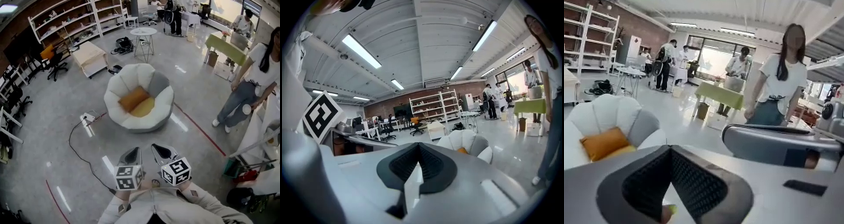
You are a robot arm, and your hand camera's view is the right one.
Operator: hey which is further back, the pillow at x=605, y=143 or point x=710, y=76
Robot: point x=710, y=76
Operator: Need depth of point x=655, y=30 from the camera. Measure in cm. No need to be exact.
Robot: 483
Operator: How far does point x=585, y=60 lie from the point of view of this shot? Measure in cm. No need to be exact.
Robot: 270
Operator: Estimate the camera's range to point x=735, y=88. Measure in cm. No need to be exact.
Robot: 240
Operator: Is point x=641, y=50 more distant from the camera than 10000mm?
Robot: no
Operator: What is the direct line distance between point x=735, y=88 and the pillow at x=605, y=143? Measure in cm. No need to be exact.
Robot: 218
